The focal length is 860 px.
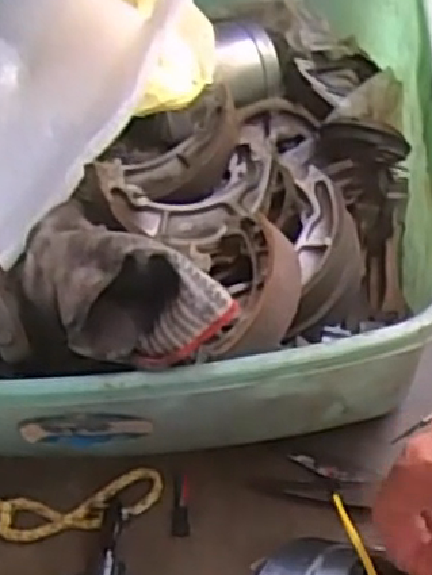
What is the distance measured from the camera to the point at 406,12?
2.061 ft

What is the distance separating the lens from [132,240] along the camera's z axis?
43.3 cm

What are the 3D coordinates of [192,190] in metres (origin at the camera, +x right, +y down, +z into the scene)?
(-0.013, -0.059, 0.554)

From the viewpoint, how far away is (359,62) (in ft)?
2.265

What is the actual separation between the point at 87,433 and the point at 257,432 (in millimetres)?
111

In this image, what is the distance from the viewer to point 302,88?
2.086 feet

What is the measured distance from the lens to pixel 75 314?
1.488 ft

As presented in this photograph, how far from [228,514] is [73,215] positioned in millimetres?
224

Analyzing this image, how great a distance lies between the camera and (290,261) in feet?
1.632

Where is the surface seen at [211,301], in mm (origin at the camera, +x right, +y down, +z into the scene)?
(-2, 7, 435)

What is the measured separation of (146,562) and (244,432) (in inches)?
4.28

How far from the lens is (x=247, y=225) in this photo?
51.6cm

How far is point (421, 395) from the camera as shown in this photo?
1.973 ft

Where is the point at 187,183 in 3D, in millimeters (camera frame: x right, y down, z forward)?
(-16, -63, 550)

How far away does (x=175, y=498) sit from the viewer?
58.4 centimetres

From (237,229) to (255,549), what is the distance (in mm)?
214

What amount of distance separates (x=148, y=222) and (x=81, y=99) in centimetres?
10.0
